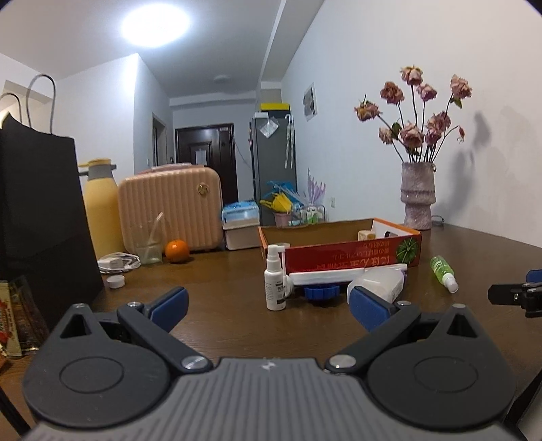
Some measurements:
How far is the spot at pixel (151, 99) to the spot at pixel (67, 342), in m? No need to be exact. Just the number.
3.87
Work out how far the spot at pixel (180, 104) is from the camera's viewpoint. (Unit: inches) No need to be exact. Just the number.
164
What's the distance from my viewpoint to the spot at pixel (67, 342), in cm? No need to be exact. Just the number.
5
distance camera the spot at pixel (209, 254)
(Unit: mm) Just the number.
668
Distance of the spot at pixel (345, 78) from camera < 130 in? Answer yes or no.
yes
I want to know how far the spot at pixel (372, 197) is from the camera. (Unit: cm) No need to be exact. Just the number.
148
